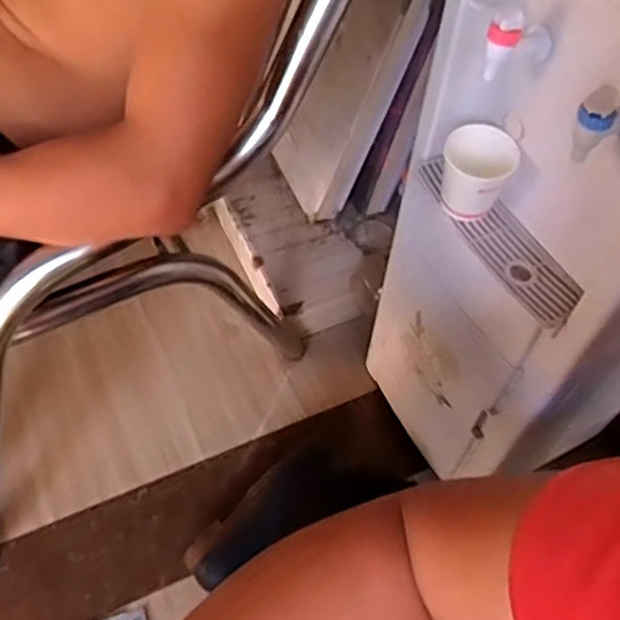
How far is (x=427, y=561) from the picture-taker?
0.36m

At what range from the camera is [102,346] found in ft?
3.71

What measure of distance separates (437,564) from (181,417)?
75.7 cm

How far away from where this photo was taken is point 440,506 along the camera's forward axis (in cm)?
37.6

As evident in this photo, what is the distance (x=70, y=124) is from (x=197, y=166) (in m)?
0.17

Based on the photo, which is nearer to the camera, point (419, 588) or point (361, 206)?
point (419, 588)

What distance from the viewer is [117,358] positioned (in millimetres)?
1114

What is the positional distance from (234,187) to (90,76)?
0.61 metres

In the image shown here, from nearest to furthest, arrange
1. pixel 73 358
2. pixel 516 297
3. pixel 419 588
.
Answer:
pixel 419 588
pixel 516 297
pixel 73 358

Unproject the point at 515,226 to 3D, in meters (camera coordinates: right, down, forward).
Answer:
(0.209, -0.085, 0.662)

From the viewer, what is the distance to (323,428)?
1005mm

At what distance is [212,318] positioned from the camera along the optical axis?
45.72 inches

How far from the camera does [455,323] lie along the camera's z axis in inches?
29.50

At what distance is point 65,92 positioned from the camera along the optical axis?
0.61 meters

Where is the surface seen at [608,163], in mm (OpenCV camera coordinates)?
(240, -117, 526)

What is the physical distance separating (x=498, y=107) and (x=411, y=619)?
453 millimetres

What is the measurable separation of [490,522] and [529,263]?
35.0 centimetres

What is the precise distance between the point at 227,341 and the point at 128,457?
255mm

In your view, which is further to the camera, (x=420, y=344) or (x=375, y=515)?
(x=420, y=344)

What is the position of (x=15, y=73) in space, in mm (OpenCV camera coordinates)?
(-273, -220, 607)

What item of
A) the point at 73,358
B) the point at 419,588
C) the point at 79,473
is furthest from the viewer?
the point at 73,358

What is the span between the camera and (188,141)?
0.51m

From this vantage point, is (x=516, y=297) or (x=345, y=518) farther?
(x=516, y=297)
